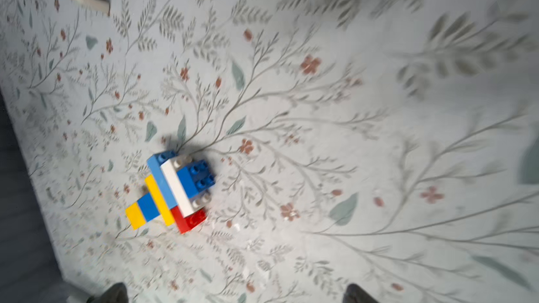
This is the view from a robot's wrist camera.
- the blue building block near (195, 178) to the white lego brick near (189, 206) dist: 0.03 metres
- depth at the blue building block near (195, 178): 0.24 metres
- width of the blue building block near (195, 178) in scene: 0.03 metres
